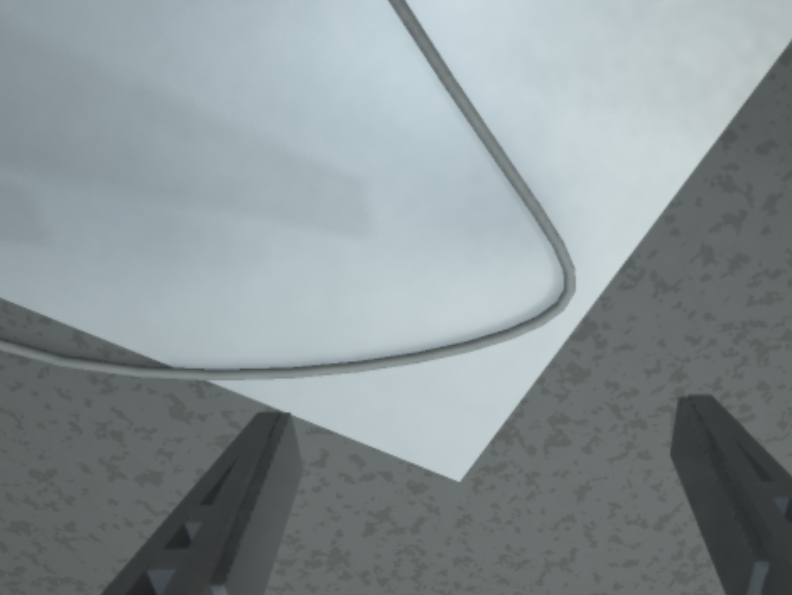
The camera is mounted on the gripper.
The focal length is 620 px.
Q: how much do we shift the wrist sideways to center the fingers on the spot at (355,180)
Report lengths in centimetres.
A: left by 3.1 centimetres
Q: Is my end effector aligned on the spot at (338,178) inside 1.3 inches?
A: no
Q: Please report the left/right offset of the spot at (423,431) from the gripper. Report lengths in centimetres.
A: left by 1.9 centimetres
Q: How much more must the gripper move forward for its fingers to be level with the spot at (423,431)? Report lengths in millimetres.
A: 58 millimetres
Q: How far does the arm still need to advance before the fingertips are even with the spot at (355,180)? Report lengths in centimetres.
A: 5.8 centimetres
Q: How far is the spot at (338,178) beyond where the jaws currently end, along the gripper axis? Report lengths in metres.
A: 0.058 metres
